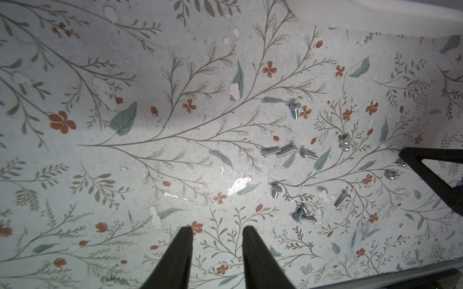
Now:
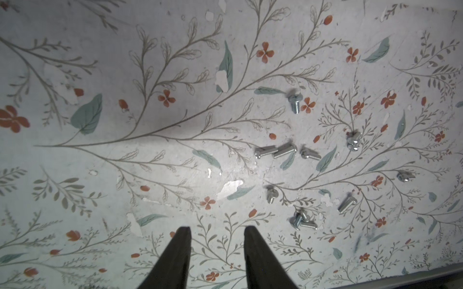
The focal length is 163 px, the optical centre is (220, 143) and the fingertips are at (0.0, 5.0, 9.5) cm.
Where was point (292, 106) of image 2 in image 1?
[292, 112]
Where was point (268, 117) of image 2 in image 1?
[273, 122]
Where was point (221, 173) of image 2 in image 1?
[233, 170]
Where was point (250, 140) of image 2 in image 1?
[257, 141]
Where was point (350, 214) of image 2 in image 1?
[346, 210]
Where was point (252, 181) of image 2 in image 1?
[259, 178]
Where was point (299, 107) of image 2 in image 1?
[298, 113]
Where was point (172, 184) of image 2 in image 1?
[190, 180]
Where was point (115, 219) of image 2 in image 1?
[139, 212]
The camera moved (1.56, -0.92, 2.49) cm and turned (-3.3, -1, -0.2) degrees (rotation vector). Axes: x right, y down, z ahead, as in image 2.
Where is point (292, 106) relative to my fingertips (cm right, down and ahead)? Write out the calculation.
Same point in image 1: (292, 112)
Lens distortion: small
Corrected for the turn = (292, 112) rotated by (3.3, 1, 0.2) degrees = (297, 102)
Disparity in x = 297 − 292 = 5 px, too small to triangulate
Estimated depth ≈ 14.5 cm
Right of the camera = (x − centre x) × depth ÷ focal length = (292 − 220) × 14.5 ÷ 163 = 6.4 cm
Down from the camera = (y − centre y) × depth ÷ focal length = (106 − 143) × 14.5 ÷ 163 = -3.3 cm
From the fingertips = (right, down, depth) − fingertips = (6.4, -3.3, 14.5) − (0.0, 5.0, 9.5) = (6.4, -8.3, 5.0) cm
Between the fingers? no
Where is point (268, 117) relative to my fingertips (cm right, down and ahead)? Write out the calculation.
Same point in image 1: (273, 122)
Lens distortion: small
Corrected for the turn = (273, 122) rotated by (3.3, 1, 0.2) degrees = (277, 112)
Disparity in x = 277 − 268 = 9 px, too small to triangulate
Estimated depth ≈ 14.9 cm
Right of the camera = (x − centre x) × depth ÷ focal length = (268 − 220) × 14.9 ÷ 163 = 4.4 cm
Down from the camera = (y − centre y) × depth ÷ focal length = (117 − 143) × 14.9 ÷ 163 = -2.4 cm
From the fingertips = (right, down, depth) − fingertips = (4.4, -2.4, 14.9) − (0.0, 5.0, 9.5) = (4.4, -7.4, 5.4) cm
Between the fingers? no
